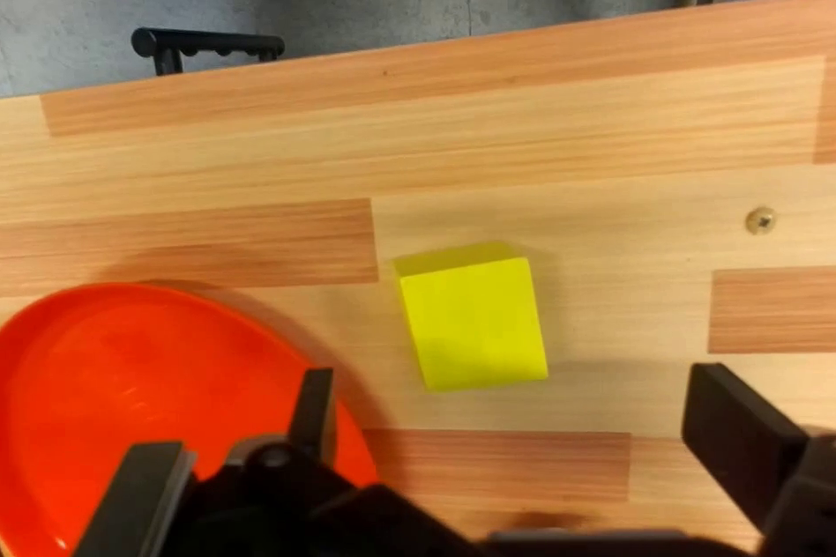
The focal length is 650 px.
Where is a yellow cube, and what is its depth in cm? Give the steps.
Pixel: (474, 323)
Opposite edges: (459, 247), (482, 387)
Size in pixels = √((482 − 459)² + (387 − 247)²) = 142 px
Actual size ≈ 4.5 cm
Depth = focal length × actual size / size in pixels = 650 × 4.5 / 142 = 20.6 cm
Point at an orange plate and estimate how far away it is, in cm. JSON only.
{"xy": [104, 380], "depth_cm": 27.0}
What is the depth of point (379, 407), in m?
0.248
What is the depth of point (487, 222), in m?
0.213
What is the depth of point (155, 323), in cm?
25.3
